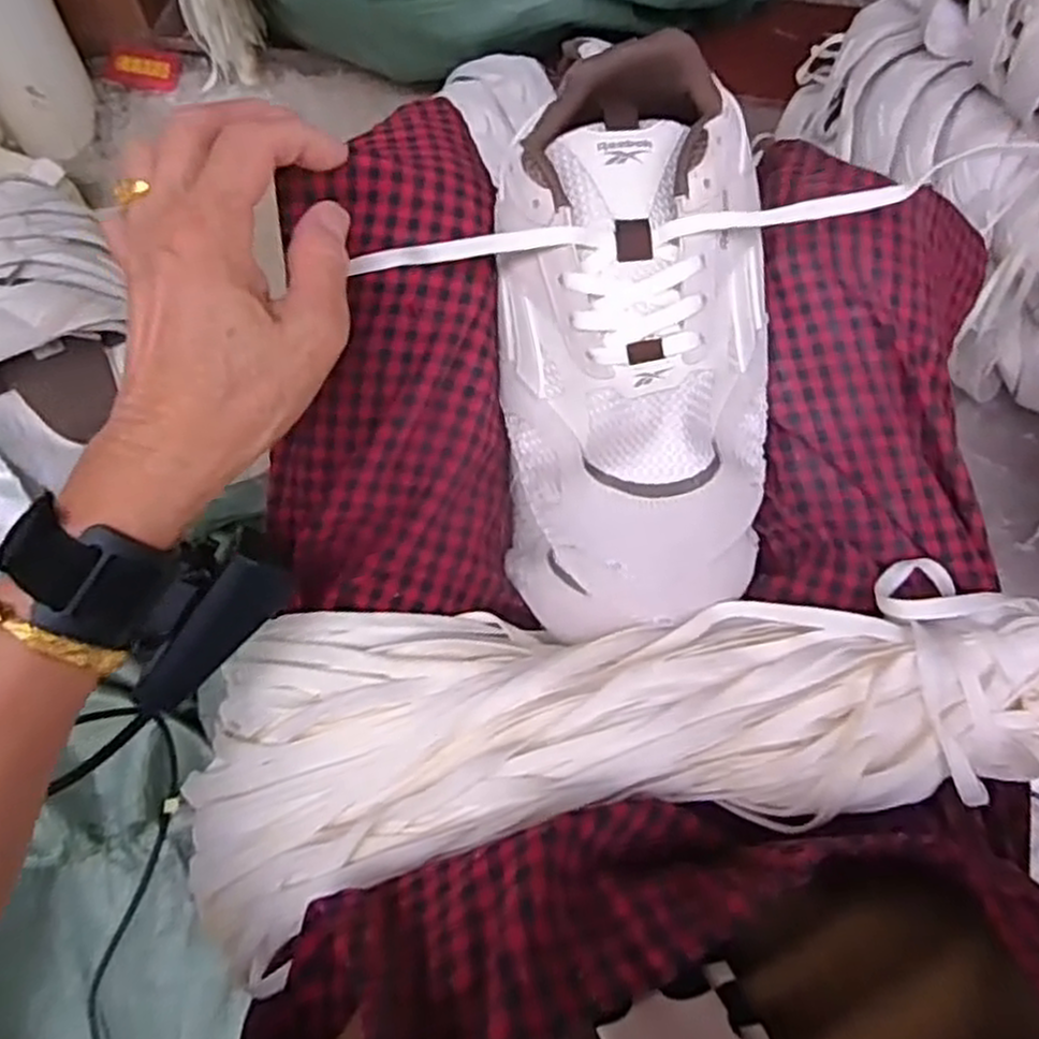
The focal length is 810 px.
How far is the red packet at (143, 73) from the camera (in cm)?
101.2
